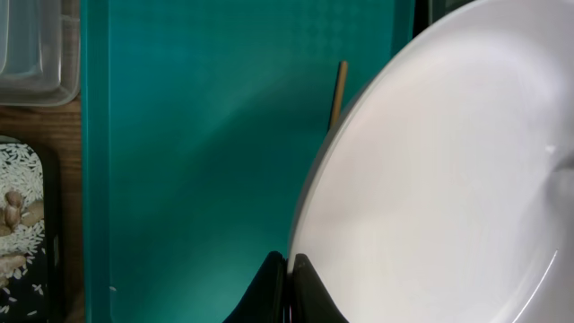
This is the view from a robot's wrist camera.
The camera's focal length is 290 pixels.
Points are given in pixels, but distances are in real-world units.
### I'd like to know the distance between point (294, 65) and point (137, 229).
8.4 inches

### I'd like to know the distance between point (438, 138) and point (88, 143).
9.8 inches

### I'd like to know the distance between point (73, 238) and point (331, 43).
11.7 inches

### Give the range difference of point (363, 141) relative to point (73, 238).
-5.9 inches

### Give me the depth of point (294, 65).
11.2 inches

